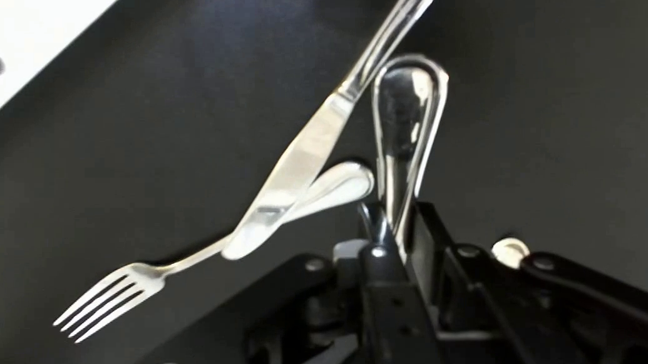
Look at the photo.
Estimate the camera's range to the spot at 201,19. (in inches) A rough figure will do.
7
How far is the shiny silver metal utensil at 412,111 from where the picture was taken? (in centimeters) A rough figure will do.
17
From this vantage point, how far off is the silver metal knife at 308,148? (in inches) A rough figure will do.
8
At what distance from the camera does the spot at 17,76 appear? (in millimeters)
182
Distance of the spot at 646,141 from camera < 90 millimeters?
no
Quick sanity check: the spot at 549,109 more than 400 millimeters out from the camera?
no
